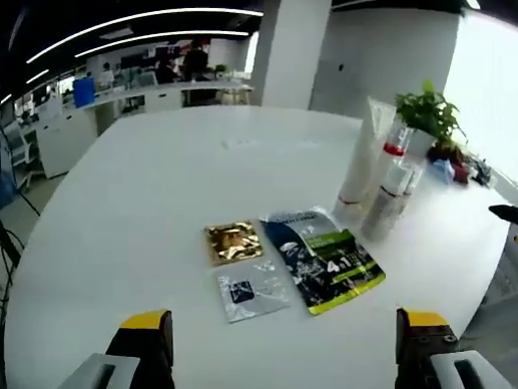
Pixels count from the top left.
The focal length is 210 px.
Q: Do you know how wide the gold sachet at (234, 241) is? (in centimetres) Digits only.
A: 6.2
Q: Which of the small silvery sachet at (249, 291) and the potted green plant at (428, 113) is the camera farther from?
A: potted green plant
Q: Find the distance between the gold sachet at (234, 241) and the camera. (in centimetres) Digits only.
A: 25.5
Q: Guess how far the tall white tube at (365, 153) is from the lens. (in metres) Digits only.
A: 0.252
